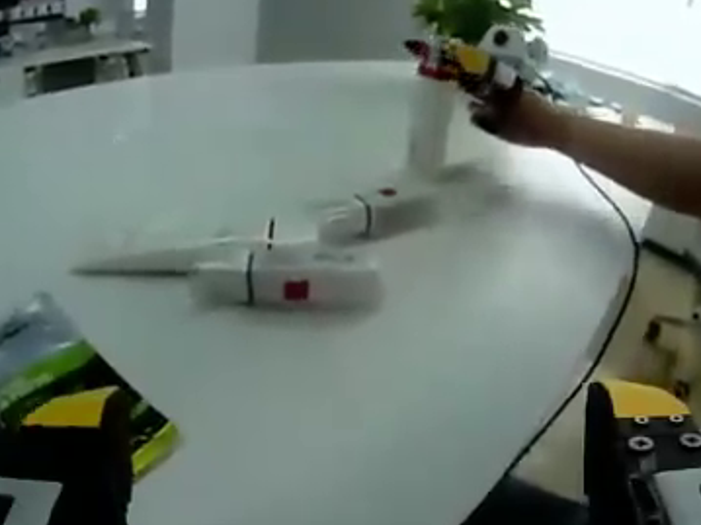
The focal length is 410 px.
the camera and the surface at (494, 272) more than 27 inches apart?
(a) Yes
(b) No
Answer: b
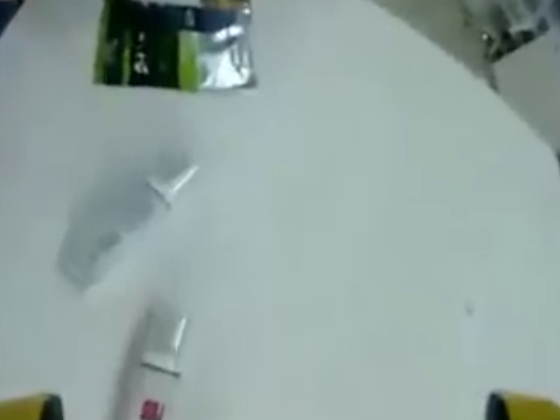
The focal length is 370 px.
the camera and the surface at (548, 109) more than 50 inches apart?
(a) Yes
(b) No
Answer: a
